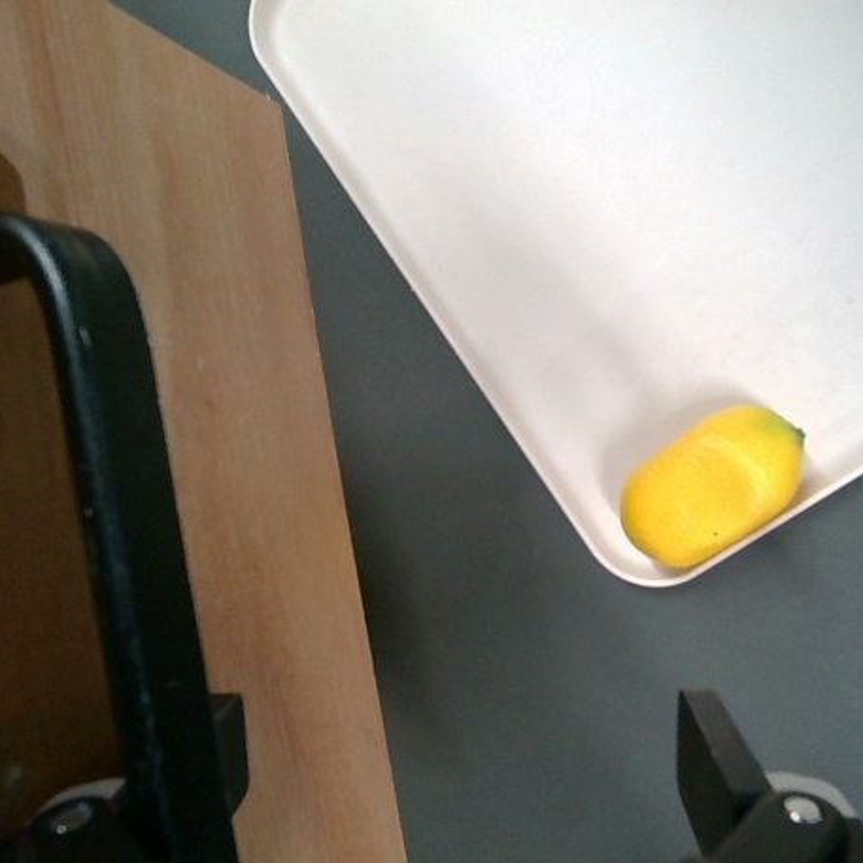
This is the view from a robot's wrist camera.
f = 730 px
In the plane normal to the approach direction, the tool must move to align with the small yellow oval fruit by 10 centimeters right and 3 centimeters up.
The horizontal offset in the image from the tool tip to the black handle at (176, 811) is 4 centimeters left.
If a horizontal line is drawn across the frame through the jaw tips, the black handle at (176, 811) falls below it.
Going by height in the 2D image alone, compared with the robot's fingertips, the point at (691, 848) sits lower.
